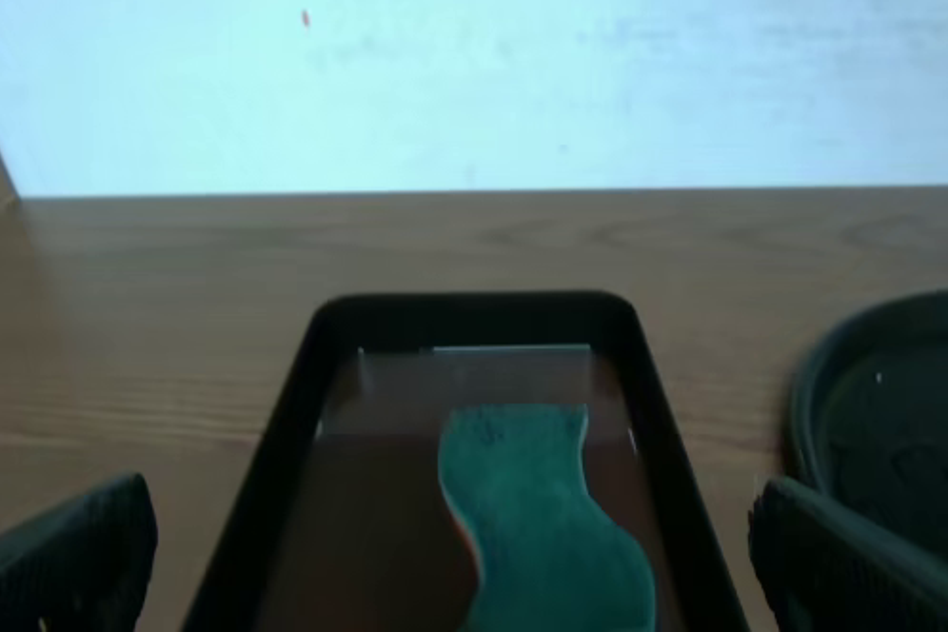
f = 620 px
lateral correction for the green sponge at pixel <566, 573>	right
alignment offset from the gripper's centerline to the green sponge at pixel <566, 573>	right by 0.042 meters, then down by 0.121 meters
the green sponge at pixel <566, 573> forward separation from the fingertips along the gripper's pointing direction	0.087 meters
